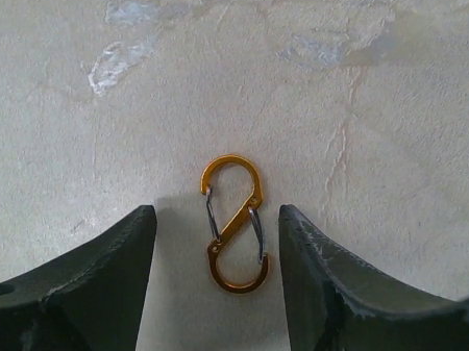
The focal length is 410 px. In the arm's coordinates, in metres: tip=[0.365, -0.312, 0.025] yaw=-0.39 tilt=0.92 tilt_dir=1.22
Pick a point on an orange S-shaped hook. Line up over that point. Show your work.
Orange S-shaped hook: at (246, 215)
Going straight down, the gripper lands at: (217, 213)
Offset right in the picture ≈ 0.010 m
Offset up in the picture ≈ -0.001 m
Picture right, in the arm's axes = (cos(yaw), sin(yaw)) = (cos(-0.39), sin(-0.39)) = (0.925, -0.380)
Picture up, in the arm's axes = (-sin(yaw), cos(yaw)) = (0.380, 0.925)
Move = offset right × picture right + offset up × picture up = 0.010 × (0.925, -0.380) + (-0.001) × (0.380, 0.925) = (0.009, -0.005) m
Goal = tip + move = (0.365, -0.312) + (0.009, -0.005) = (0.374, -0.317) m
Length of the move = √(0.009² + (-0.005)²) = 0.010 m
Lined up before moving (within 0.02 m)? 0.010 < 0.02, so yes
